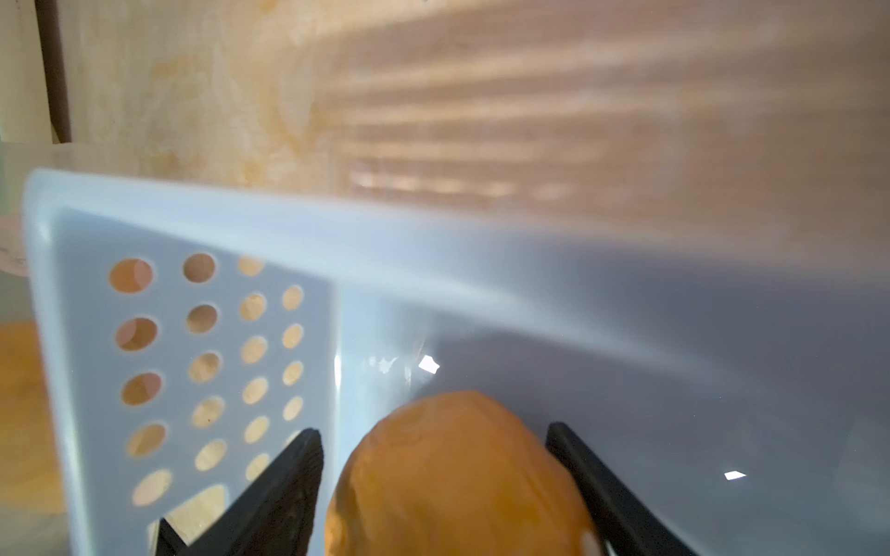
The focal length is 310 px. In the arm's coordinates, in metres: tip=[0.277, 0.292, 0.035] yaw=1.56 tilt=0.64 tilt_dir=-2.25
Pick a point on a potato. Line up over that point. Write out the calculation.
Potato: pixel (458, 481)
Going straight down, the gripper lands at: (436, 445)
Error right in the image: about 0.018 m
Error up in the image: about 0.010 m, after correcting for the viewing angle (in raw pixels, the point is below the landing spot)
Image right, in the arm's axes = (cos(yaw), sin(yaw)) = (cos(1.56), sin(1.56)) = (0.011, 1.000)
Image up, in the arm's axes = (-sin(yaw), cos(yaw)) = (-1.000, 0.011)
Move = error right * image right + error up * image up = 0.018 * (0.011, 1.000) + 0.010 * (-1.000, 0.011) = (-0.010, 0.018) m
Goal = tip + move = (0.277, 0.292) + (-0.010, 0.018) = (0.267, 0.310) m
Distance to move = sqrt((-0.010)^2 + 0.018^2) = 0.021 m
Lined up before moving (within 0.02 m)? 0.021 >= 0.02, so no
